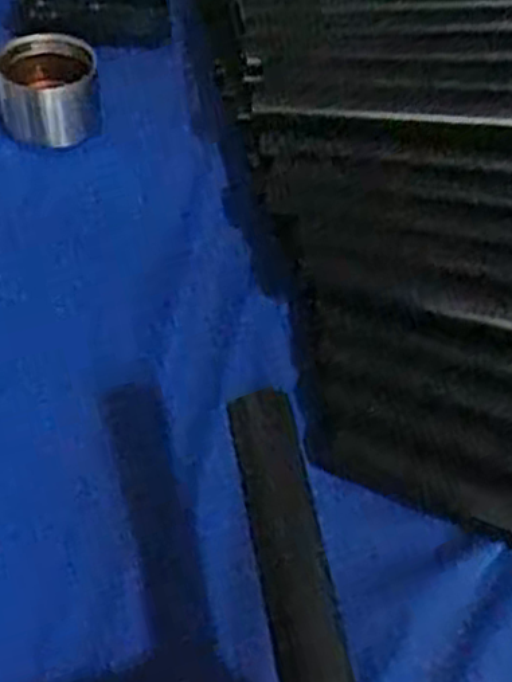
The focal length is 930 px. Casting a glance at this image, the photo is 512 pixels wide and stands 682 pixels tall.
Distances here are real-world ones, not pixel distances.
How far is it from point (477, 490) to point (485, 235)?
14.5 centimetres

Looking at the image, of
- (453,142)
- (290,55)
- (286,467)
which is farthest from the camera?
(290,55)

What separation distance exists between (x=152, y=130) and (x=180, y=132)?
1.9 centimetres

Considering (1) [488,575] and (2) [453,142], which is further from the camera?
(2) [453,142]

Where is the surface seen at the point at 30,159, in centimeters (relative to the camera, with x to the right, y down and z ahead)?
(-14.5, -11.7, 60.8)

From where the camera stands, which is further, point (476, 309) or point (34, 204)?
point (34, 204)

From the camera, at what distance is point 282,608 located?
0.339 m

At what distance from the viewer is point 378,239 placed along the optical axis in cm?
50.8

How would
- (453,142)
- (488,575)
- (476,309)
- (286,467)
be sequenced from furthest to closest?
(453,142) > (476,309) > (488,575) > (286,467)

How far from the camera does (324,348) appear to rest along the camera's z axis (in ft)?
1.568

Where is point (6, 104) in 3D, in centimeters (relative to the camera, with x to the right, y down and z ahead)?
(-15.9, -15.2, 60.4)

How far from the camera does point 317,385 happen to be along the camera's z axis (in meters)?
0.470

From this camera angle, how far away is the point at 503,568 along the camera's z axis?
428 millimetres

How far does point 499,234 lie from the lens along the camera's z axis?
0.509m

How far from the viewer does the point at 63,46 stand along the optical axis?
1.976 ft

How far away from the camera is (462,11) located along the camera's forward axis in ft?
1.998

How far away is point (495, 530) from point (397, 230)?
172 millimetres

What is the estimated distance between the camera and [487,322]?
1.571 feet

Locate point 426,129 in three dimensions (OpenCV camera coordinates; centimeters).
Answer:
(10.2, -12.7, 55.0)

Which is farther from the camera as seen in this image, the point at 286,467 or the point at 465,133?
the point at 465,133

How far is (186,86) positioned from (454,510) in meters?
0.333
